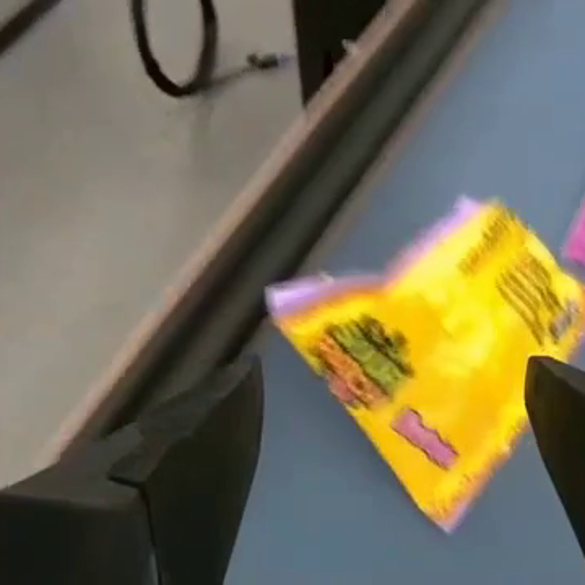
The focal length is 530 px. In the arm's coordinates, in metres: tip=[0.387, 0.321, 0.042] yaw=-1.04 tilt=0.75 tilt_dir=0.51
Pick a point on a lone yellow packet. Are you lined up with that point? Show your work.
Lone yellow packet: at (442, 345)
Spot straight below the gripper: (389, 411)
Offset right in the image ≈ 0.014 m
Offset up in the image ≈ 0.016 m
Image right, in the arm's axes = (cos(yaw), sin(yaw)) = (cos(-1.04), sin(-1.04)) = (0.506, -0.862)
Image up, in the arm's axes = (-sin(yaw), cos(yaw)) = (0.862, 0.506)
Move = offset right * image right + offset up * image up = 0.014 * (0.506, -0.862) + 0.016 * (0.862, 0.506) = (0.021, -0.004) m
New position = tip + move = (0.387, 0.321) + (0.021, -0.004) = (0.408, 0.317) m
Length of the move = sqrt(0.021^2 + (-0.004)^2) = 0.021 m
Lined up (within 0.02 m)? 0.021 >= 0.02, so no
